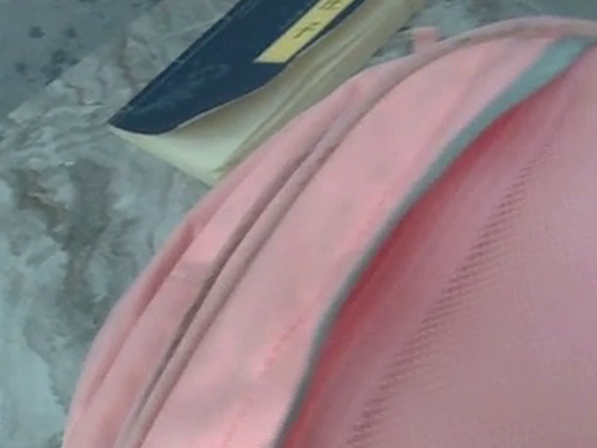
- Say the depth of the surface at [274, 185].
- ~24.0 centimeters.
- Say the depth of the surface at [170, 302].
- ~23.0 centimeters.
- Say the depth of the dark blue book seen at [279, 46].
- ~45.7 centimeters.
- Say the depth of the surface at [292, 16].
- ~48.4 centimeters.
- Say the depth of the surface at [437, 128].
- ~23.5 centimeters.
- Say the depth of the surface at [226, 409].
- ~18.9 centimeters.
